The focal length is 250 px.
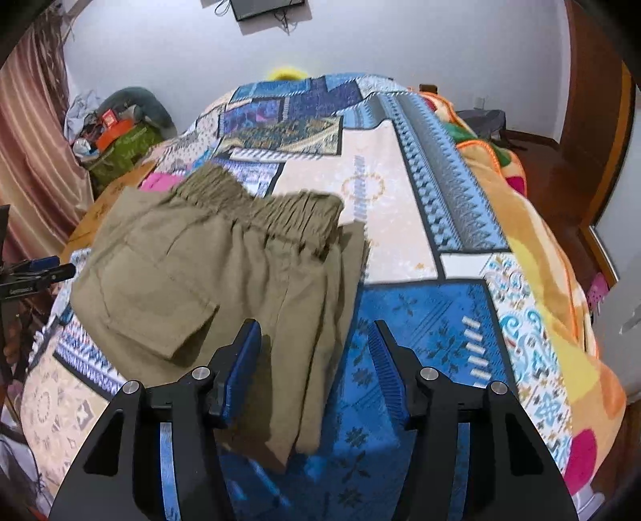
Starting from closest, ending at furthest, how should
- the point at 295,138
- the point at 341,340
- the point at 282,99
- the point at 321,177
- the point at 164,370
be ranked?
the point at 164,370 < the point at 341,340 < the point at 321,177 < the point at 295,138 < the point at 282,99

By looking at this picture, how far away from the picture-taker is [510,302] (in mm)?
143

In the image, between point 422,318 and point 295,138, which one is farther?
point 295,138

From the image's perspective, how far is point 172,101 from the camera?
119.8 centimetres

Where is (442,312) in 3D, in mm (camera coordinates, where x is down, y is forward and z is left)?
(33, 155, -91)

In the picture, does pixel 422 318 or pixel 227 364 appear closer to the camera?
pixel 227 364

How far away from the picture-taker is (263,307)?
138 mm

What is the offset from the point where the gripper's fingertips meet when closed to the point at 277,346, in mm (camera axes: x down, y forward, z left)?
(5, -7, 19)

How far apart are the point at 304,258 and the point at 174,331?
0.299ft

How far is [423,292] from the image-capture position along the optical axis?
0.558 feet

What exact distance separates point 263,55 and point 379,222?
1449mm

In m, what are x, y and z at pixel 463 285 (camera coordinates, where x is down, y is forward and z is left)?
(0.015, 0.166, -0.116)

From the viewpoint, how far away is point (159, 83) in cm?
107.2

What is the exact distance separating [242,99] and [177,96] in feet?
3.62

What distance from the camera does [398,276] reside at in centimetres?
18.6

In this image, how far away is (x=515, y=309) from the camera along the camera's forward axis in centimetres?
13.8

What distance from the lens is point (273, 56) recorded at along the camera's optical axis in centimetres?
103.0

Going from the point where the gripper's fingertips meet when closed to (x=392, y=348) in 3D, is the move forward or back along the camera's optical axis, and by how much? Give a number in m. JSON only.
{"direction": "back", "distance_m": 0.046}

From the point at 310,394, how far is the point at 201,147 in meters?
0.67

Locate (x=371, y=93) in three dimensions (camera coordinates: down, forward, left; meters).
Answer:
(-0.352, 0.409, -0.119)

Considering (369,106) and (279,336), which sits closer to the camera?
(279,336)

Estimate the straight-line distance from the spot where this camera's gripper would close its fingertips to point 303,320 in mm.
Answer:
10

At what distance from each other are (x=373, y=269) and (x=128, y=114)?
1.81 metres

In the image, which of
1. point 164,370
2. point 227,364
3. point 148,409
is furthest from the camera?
point 164,370

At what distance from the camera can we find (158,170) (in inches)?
22.46

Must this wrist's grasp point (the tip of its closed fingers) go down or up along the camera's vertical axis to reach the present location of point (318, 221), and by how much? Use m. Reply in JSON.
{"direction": "up", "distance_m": 0.069}

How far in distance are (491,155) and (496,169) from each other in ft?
0.07
